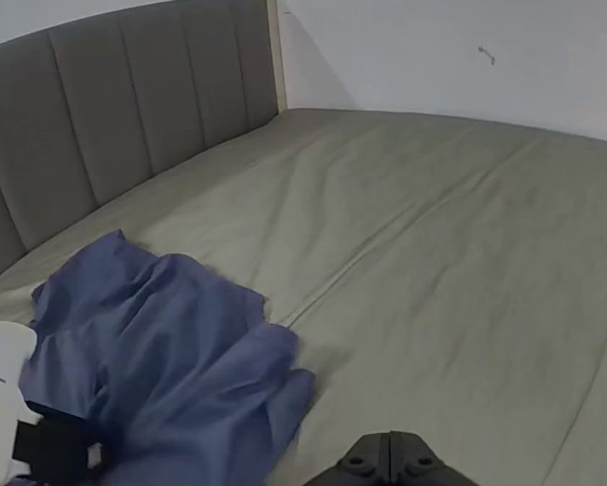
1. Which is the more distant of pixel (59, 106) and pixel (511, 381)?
pixel (59, 106)
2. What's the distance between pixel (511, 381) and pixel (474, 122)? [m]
0.76
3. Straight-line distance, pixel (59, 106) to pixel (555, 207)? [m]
0.84
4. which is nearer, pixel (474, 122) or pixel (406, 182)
pixel (406, 182)
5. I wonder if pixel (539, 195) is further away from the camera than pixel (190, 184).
no
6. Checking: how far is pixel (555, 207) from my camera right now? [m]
0.51
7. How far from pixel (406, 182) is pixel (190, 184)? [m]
0.40
